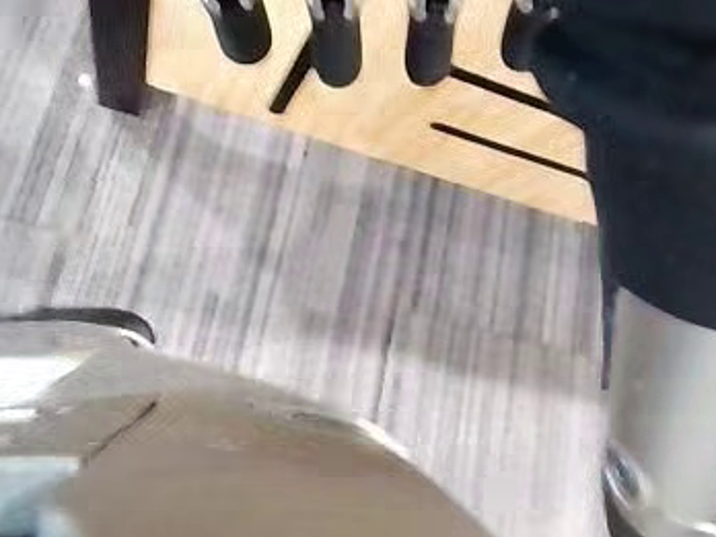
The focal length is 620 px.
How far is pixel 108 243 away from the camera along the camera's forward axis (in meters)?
0.57

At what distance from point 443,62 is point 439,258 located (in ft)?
1.63

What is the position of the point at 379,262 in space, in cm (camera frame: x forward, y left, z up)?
(64.4, -2.3, 0.7)

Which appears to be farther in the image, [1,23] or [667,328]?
[1,23]

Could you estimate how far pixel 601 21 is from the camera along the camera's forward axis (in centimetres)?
6.1

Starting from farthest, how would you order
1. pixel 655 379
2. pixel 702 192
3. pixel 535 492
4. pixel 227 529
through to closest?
pixel 535 492, pixel 227 529, pixel 655 379, pixel 702 192

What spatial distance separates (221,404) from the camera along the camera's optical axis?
0.18 m

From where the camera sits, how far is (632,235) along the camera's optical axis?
74 millimetres

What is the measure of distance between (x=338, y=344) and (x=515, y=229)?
248 mm

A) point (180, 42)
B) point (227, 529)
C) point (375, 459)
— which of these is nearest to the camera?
point (227, 529)

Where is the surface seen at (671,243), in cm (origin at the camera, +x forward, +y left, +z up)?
(7.0, -3.7, 0.3)

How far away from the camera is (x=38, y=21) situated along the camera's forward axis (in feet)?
1.92

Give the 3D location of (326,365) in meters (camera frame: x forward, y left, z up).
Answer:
(0.606, 0.029, -0.092)

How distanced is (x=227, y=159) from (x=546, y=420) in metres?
0.43

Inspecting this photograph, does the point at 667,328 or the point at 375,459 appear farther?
the point at 375,459

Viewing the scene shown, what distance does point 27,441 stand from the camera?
0.17 metres

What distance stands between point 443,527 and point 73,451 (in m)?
0.09

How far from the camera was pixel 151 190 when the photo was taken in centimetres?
59.4

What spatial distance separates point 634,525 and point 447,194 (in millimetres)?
601

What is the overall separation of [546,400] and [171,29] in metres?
0.52

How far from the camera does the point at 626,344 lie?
8.6 centimetres

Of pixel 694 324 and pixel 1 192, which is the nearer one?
pixel 694 324

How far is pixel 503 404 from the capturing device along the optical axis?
2.161ft
